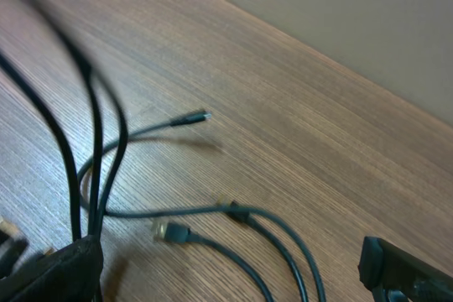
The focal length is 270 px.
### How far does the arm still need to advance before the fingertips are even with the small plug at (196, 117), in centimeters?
22.6 centimeters

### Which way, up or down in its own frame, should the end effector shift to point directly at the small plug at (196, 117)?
Down

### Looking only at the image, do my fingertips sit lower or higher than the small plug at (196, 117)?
Lower

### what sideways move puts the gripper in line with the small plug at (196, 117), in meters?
Left 0.046 meters

